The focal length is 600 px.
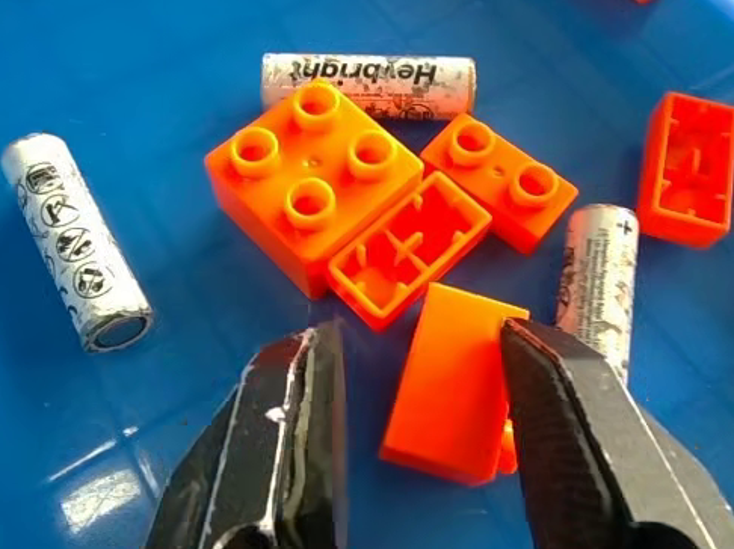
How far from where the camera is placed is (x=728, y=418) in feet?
0.38

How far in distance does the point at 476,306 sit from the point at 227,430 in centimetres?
5.4

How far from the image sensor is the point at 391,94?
131 millimetres

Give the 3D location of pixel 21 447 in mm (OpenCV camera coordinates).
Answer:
(-64, 32, 108)

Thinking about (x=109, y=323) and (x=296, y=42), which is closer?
(x=109, y=323)

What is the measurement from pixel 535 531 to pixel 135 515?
2.72 inches

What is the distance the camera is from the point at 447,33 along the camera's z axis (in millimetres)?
153

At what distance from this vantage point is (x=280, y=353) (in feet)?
0.27

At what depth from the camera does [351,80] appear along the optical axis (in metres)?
0.13

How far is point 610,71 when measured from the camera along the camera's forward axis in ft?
0.49

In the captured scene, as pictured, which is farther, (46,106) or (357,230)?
(46,106)

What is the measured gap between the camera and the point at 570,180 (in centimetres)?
13.6

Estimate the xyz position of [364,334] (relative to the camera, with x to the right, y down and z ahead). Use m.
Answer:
(0.000, 0.012, 0.119)

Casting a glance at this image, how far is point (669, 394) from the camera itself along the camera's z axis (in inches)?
4.57

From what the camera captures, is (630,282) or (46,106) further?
(46,106)

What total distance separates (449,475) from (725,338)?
65 millimetres

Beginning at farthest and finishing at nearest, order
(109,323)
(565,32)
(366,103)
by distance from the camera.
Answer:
(565,32)
(366,103)
(109,323)

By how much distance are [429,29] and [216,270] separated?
0.08m

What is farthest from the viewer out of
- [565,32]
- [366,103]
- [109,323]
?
[565,32]

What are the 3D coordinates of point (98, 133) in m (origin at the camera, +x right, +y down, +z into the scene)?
(-0.063, -0.033, 0.138)

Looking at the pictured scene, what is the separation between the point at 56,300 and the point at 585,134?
0.12m

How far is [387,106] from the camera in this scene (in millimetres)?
133
